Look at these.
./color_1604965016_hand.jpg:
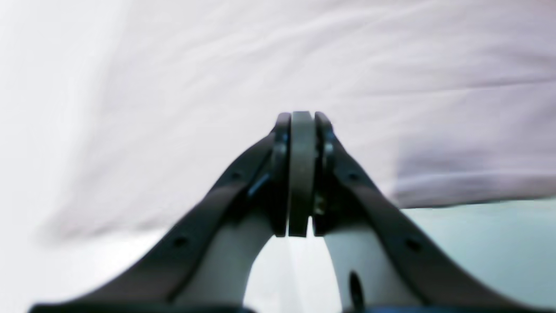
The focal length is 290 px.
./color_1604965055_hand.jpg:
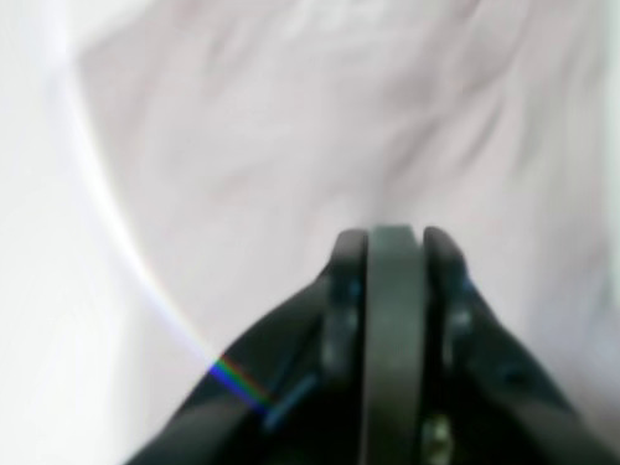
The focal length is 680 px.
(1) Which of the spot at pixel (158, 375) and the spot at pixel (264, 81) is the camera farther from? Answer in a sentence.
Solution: Of the spot at pixel (158, 375) and the spot at pixel (264, 81), the more remote from the camera is the spot at pixel (264, 81).
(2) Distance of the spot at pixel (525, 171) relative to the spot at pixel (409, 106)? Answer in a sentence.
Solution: distance from the spot at pixel (409, 106) to the spot at pixel (525, 171) is roughly 5.7 centimetres
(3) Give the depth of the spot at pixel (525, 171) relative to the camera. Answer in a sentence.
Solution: From the look of it, the spot at pixel (525, 171) is 27.4 centimetres from the camera.
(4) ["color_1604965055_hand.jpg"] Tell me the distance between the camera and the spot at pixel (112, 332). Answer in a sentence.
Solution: The distance from the camera to the spot at pixel (112, 332) comes out to 27.2 centimetres.
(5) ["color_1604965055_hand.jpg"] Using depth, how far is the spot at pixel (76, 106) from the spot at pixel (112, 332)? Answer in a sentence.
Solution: The distance from the spot at pixel (76, 106) to the spot at pixel (112, 332) is 10.0 centimetres.
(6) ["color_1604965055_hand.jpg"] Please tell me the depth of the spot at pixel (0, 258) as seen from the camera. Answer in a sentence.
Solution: The spot at pixel (0, 258) sits 28.7 centimetres from the camera.
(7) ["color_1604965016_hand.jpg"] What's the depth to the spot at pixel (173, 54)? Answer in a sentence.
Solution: From the lens, the spot at pixel (173, 54) is about 24.9 centimetres away.
